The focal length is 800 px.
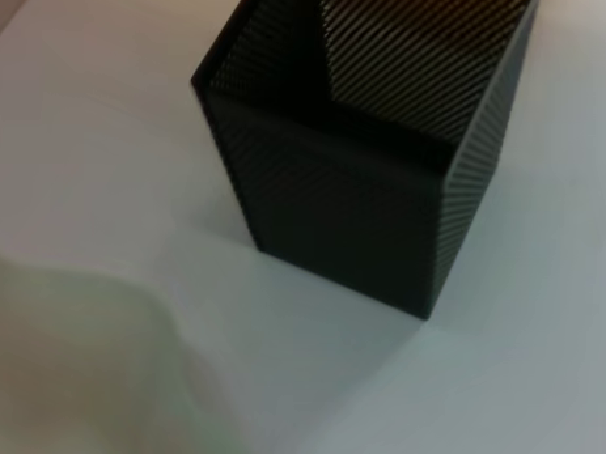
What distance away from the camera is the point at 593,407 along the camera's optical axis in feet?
0.879

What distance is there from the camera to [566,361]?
0.904 feet

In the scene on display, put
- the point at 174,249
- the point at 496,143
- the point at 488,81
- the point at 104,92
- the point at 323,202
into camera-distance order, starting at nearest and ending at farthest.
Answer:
1. the point at 488,81
2. the point at 323,202
3. the point at 496,143
4. the point at 174,249
5. the point at 104,92

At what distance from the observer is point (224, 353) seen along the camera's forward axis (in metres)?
0.290

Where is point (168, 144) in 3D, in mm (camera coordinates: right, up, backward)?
(-56, 34, -331)

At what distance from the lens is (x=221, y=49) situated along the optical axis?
215 mm

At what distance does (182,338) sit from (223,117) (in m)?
0.109

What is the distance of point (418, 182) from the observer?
0.196 meters

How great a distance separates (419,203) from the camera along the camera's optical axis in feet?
0.676

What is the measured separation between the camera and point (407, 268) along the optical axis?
25.1 centimetres

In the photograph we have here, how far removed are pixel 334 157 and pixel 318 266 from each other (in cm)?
9.0

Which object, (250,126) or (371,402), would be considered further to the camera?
(371,402)

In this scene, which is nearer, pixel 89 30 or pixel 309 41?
pixel 309 41

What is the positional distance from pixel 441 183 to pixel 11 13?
0.255 m

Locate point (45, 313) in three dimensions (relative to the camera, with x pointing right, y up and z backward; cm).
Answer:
(-8.1, -2.7, -25.4)

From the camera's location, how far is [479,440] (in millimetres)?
267

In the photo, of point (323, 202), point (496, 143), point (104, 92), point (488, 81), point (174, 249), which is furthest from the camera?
point (104, 92)

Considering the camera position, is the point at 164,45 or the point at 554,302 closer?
the point at 554,302

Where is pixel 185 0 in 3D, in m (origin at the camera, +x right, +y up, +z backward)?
(-0.053, 0.102, -0.363)

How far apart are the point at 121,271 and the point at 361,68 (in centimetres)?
11.9

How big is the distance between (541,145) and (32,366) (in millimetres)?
205

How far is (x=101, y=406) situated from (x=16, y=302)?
4.4 centimetres

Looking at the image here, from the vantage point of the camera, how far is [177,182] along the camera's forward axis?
32.3 cm
